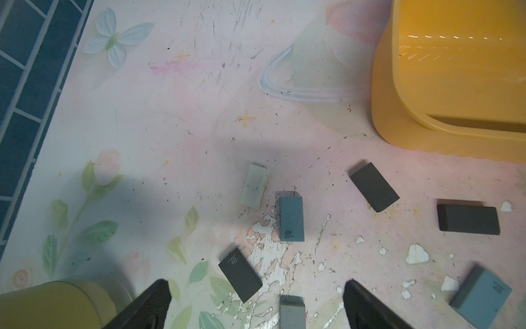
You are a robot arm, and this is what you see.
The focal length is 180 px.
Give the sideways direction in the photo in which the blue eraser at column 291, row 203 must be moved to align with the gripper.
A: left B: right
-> A: left
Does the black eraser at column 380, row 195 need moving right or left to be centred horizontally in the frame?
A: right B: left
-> B: left
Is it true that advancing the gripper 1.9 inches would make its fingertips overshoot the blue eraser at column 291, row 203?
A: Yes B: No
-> B: No
